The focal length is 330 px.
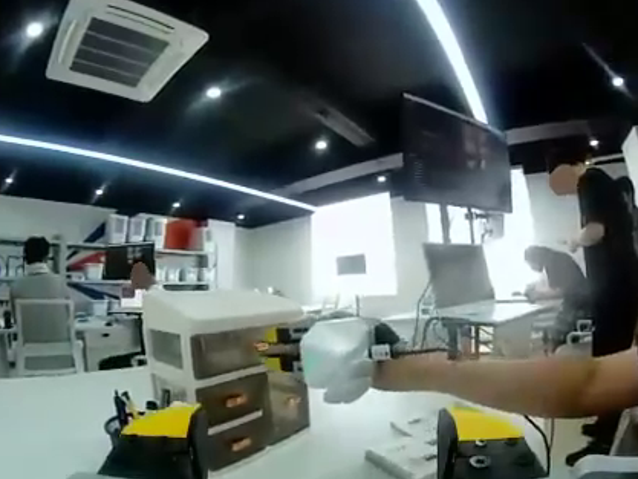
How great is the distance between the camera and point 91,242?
13.809ft

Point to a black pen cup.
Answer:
(126,412)

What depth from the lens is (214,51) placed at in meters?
2.25

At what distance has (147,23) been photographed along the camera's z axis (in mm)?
1332

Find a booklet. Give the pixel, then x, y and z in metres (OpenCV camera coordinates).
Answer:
[412,450], at (0.133, 0.299, 0.376)

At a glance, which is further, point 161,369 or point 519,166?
point 519,166

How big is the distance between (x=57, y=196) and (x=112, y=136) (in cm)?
181.3

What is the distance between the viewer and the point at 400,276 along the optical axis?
5107 mm

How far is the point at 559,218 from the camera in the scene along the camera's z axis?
3.68m

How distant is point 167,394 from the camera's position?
349mm

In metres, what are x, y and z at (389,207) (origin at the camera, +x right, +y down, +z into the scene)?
(1.199, -0.553, 5.425)

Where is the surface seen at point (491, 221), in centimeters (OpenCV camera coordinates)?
(108.5, -12.6, 182.6)

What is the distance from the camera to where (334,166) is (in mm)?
4869

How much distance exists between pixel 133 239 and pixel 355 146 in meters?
3.69

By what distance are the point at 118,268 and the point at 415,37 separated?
339.4 cm

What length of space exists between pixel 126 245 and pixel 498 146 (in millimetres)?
3033

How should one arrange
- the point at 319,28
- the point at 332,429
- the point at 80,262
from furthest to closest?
the point at 80,262 → the point at 319,28 → the point at 332,429

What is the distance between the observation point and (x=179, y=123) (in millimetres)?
3246

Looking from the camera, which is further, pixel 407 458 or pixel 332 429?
pixel 332 429
